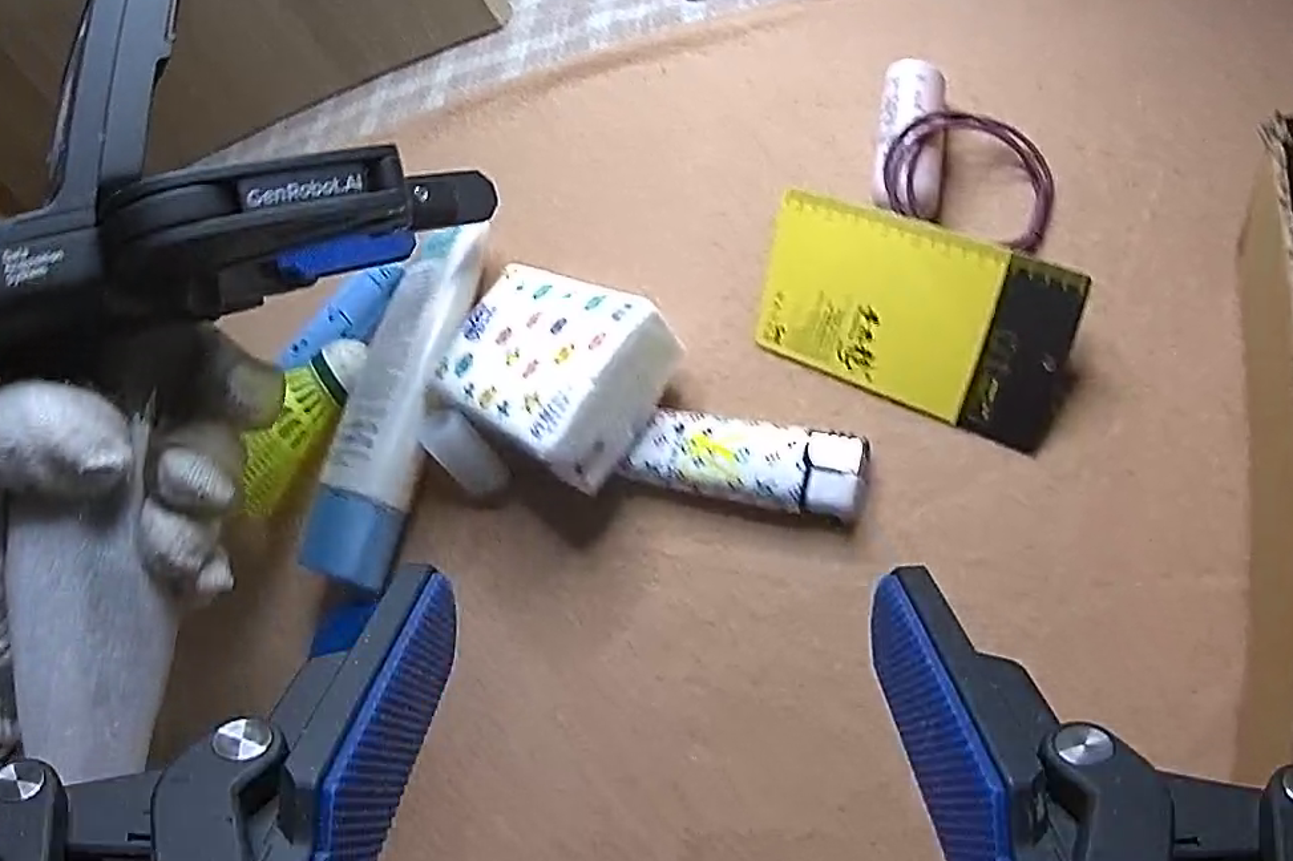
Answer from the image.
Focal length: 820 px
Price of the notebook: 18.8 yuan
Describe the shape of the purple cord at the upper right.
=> It is coiled into a rounded loop.
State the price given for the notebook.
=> The notebook's price is 18.8 yuan.
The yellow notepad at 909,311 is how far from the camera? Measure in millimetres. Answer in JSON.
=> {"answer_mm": 221}
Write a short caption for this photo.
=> Gripper jaws reach toward a scatter of small household items on a tan surface.
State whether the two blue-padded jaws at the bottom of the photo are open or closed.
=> The jaws are open, with a wide gap between them.
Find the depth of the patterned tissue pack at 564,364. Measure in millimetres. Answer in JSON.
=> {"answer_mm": 234}
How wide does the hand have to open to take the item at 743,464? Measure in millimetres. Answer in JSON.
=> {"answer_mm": 24}
